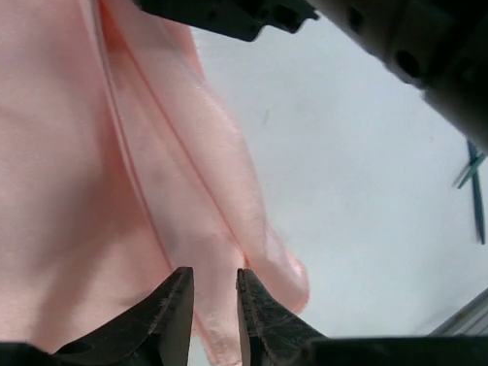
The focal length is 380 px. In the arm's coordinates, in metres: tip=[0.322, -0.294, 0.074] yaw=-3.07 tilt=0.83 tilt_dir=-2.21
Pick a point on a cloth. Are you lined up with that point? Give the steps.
Cloth: at (85, 165)
Spot straight below the gripper: (156, 240)
Error right in the image ≈ -0.030 m
Error up in the image ≈ 0.039 m
Image right, in the arm's axes = (cos(yaw), sin(yaw)) = (cos(-3.07), sin(-3.07)) = (-0.997, -0.072)
Image up, in the arm's axes = (-sin(yaw), cos(yaw)) = (0.072, -0.997)
Move = error right · image right + error up · image up = -0.030 · (-0.997, -0.072) + 0.039 · (0.072, -0.997) = (0.033, -0.037) m
New position = tip + move = (0.322, -0.294) + (0.033, -0.037) = (0.355, -0.331) m
Length of the move = √(0.033² + (-0.037)²) = 0.050 m
Lined up (within 0.02 m)? 0.050 ≥ 0.02, so no
